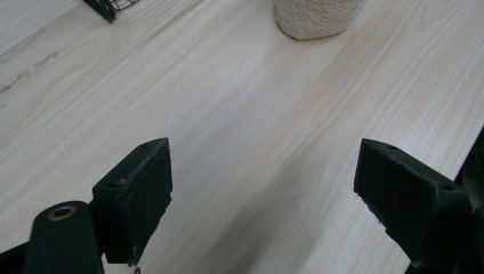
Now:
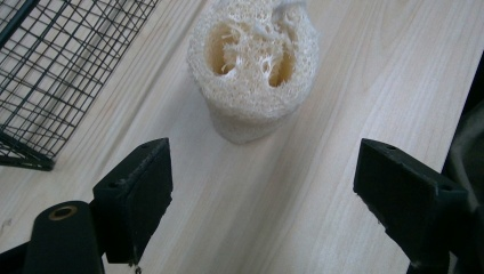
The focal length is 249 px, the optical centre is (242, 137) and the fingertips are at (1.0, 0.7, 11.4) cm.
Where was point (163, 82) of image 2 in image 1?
out of view
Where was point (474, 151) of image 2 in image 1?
out of view
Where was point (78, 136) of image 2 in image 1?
[145, 2]
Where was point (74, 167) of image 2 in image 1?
[133, 26]
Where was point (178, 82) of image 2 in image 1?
out of view
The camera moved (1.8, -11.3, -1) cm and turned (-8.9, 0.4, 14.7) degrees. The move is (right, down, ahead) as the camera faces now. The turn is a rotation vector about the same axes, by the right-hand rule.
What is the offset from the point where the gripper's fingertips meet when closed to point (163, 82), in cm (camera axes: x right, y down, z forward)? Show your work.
Match in image 1: out of view, so can't triangulate
Depth: about 19.6 cm
Right of the camera = (x - centre x) * depth / focal length = (163 - 242) * 19.6 / 249 = -6.2 cm
Down from the camera = (y - centre y) * depth / focal length = (82 - 137) * 19.6 / 249 = -4.3 cm
Offset = (right, down, depth) - fingertips = (-6.2, -4.3, 19.6) - (1.0, 0.7, 11.4) = (-7.2, -5.0, 8.2) cm
Between the fingers? no
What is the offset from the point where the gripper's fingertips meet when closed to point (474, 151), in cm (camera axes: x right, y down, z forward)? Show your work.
Match in image 1: out of view, so can't triangulate
Depth: about 25.2 cm
Right of the camera: about 23.8 cm
Down from the camera: about 1.4 cm
Offset = (right, down, depth) - fingertips = (23.8, 1.4, 25.2) - (1.0, 0.7, 11.4) = (22.8, 0.7, 13.8) cm
Between the fingers? no
